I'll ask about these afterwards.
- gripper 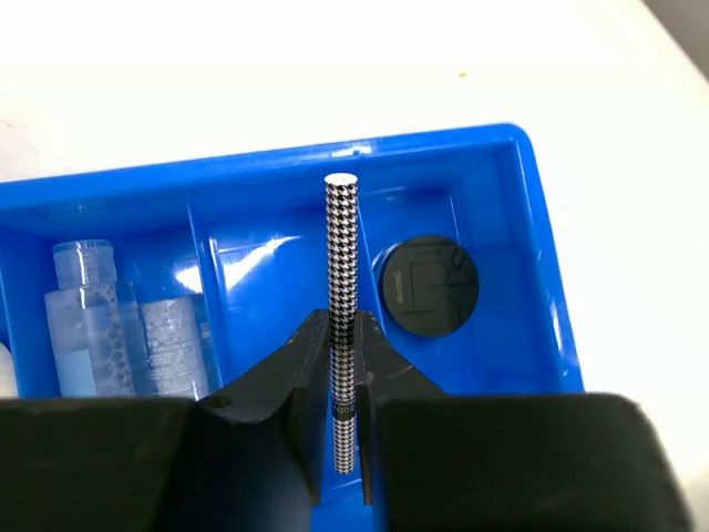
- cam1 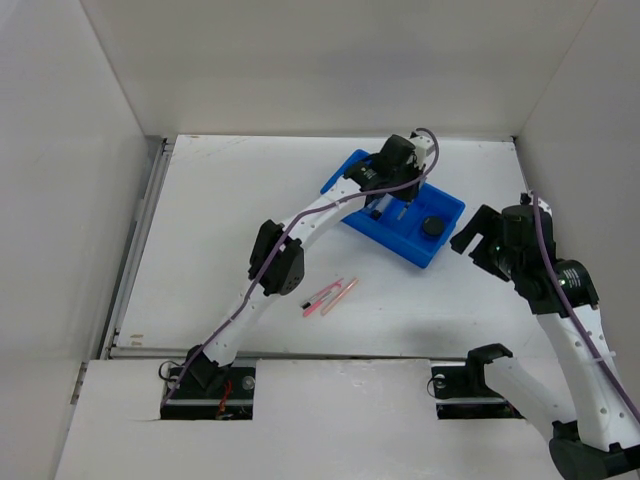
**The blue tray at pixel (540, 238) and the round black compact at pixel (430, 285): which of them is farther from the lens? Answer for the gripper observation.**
the round black compact

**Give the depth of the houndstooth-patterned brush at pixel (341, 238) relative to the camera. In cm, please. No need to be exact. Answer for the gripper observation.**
about 13 centimetres

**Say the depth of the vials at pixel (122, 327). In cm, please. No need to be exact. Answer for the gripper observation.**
about 22 centimetres

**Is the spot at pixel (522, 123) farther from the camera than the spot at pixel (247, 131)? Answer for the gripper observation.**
yes

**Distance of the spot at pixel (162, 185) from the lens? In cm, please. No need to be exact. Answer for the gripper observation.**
about 19 centimetres

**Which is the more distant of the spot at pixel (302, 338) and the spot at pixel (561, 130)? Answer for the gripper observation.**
the spot at pixel (561, 130)

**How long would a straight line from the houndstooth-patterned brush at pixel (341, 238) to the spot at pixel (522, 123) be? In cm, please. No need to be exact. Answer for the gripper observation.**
about 25 centimetres

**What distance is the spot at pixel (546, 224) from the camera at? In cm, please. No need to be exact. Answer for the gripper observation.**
about 22 centimetres

